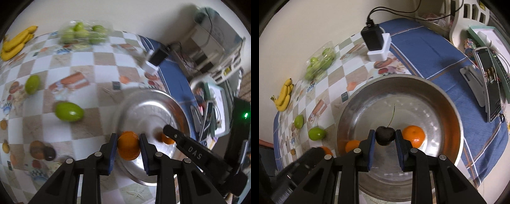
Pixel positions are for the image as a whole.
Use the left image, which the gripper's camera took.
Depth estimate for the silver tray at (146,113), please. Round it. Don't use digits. Twenty-four centimetres
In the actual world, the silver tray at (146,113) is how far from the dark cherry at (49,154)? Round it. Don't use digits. Twenty-three centimetres
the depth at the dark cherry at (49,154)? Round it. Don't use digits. Twelve centimetres
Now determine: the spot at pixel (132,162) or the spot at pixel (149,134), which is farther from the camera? The spot at pixel (149,134)
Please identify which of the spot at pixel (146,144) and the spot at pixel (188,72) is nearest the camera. The spot at pixel (146,144)
